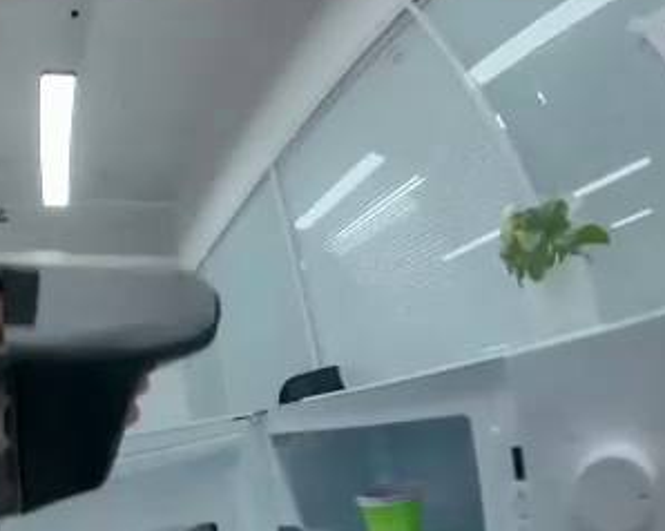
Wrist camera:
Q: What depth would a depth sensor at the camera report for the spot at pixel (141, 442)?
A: roughly 302mm
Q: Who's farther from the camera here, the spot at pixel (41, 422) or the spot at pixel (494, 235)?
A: the spot at pixel (494, 235)
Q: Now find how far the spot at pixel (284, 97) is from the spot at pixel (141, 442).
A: roughly 2081mm
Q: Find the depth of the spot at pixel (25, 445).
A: roughly 85mm
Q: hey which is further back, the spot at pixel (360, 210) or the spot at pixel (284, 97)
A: the spot at pixel (284, 97)
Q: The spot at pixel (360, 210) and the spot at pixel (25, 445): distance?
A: roughly 1473mm
